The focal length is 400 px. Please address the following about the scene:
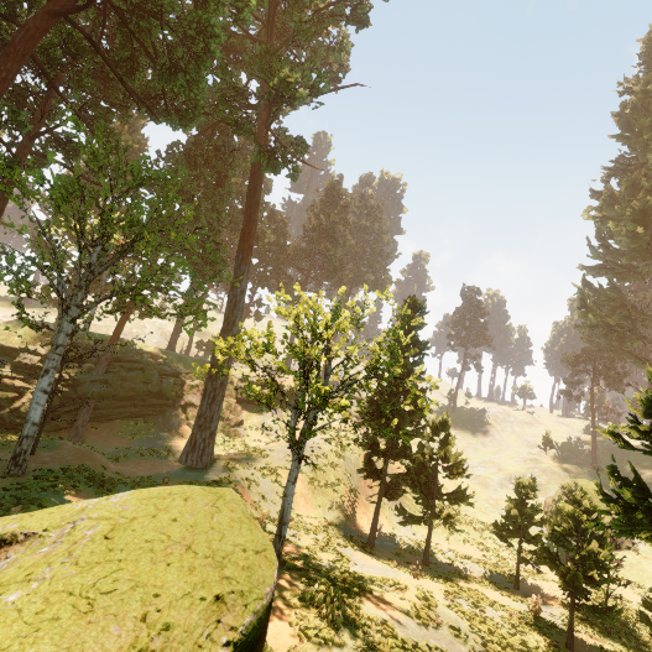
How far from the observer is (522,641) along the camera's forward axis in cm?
1578

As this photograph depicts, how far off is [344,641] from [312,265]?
45276 millimetres

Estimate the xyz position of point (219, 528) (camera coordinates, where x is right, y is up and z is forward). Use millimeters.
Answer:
(-1650, -3141, 6368)

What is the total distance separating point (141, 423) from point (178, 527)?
103 ft

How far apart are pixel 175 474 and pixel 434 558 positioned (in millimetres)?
17252

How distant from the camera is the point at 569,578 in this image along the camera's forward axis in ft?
53.3

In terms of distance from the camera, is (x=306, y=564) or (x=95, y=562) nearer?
(x=95, y=562)

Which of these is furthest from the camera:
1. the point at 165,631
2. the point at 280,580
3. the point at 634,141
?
the point at 634,141

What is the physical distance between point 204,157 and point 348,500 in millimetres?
29747

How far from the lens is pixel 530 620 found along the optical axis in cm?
1847

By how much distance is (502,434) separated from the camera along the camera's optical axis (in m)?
65.9

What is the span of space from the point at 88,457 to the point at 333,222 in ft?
134

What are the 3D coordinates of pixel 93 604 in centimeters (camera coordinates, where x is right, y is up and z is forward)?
(-263, -314, 472)

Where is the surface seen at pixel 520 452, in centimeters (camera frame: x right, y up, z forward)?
(2896, -1863, 5898)

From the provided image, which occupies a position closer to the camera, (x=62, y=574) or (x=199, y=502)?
(x=62, y=574)

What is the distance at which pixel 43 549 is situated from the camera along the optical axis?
6.27 meters

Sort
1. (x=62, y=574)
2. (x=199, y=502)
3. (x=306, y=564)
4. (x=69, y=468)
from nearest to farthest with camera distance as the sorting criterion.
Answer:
1. (x=62, y=574)
2. (x=199, y=502)
3. (x=306, y=564)
4. (x=69, y=468)

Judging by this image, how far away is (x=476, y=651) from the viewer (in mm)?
13489

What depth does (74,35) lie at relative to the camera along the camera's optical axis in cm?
2111

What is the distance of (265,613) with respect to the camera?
5.46 meters

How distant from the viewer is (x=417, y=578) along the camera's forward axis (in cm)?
1971

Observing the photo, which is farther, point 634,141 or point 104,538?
point 634,141

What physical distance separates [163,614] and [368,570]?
17.0 m
